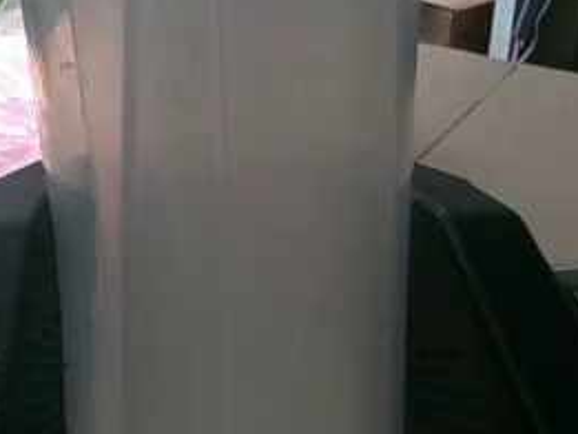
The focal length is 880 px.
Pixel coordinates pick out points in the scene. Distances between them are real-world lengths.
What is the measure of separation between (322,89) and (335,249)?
0.046 feet

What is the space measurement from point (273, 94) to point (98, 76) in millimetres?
15

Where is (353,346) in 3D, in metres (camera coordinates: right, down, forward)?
(0.005, 0.011, 0.082)

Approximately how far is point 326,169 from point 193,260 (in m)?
0.01

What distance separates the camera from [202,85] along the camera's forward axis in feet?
0.24

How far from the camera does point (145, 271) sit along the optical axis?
0.08 m

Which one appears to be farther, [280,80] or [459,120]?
[459,120]

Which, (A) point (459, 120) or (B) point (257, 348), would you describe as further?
(A) point (459, 120)

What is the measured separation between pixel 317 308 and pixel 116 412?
0.069 feet

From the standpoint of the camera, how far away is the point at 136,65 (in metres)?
0.07

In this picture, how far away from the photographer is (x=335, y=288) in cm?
8.0

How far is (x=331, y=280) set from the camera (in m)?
0.08

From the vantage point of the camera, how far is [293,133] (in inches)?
2.95

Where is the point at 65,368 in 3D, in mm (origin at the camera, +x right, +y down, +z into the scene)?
(-22, 15, 85)

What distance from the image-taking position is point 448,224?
8.1 cm

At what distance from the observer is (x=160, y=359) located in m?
0.08

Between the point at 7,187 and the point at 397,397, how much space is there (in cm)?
4.2

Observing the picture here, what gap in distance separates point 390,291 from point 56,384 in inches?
1.26

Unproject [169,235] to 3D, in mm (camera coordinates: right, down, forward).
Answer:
(-10, 2, 76)

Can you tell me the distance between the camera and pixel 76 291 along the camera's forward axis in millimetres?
81
